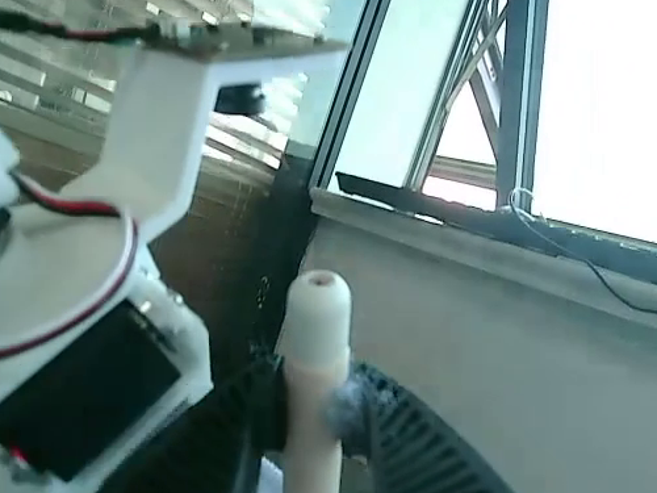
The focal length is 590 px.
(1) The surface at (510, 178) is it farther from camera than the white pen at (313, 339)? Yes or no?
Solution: Yes.
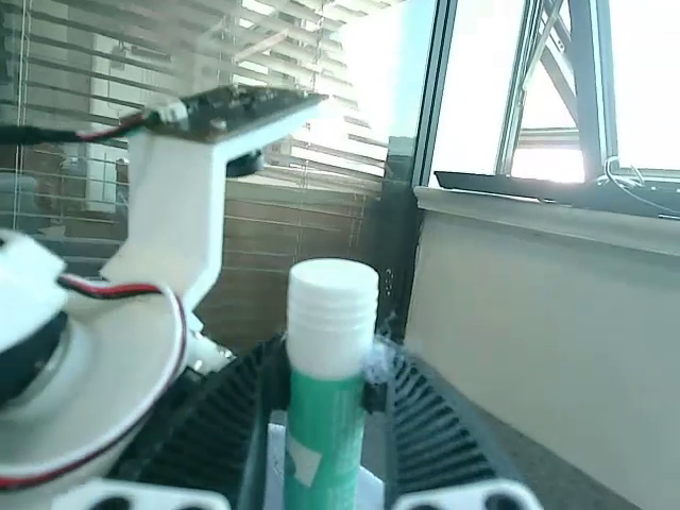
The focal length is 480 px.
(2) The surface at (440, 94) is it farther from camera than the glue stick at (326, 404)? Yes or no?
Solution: Yes.
